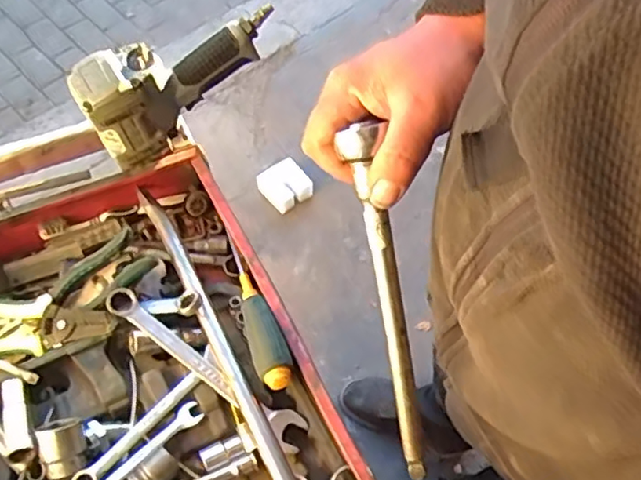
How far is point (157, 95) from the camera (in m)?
0.635
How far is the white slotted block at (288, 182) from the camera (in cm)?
162.9
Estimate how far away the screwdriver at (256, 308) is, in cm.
61.3
